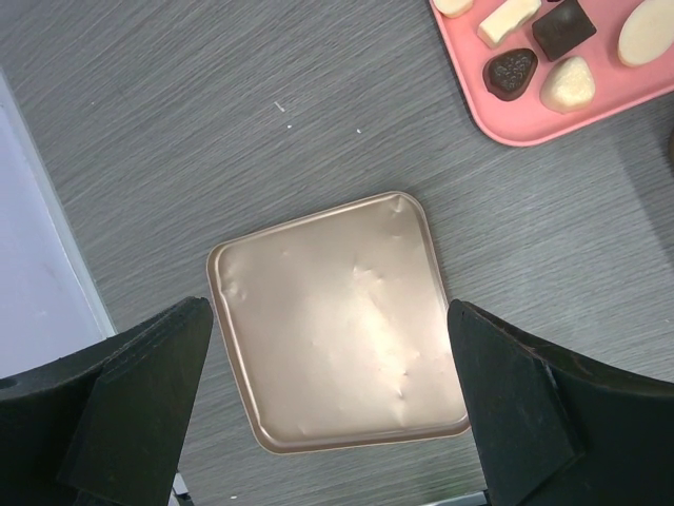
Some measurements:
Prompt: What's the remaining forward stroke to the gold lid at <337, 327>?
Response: 85 millimetres

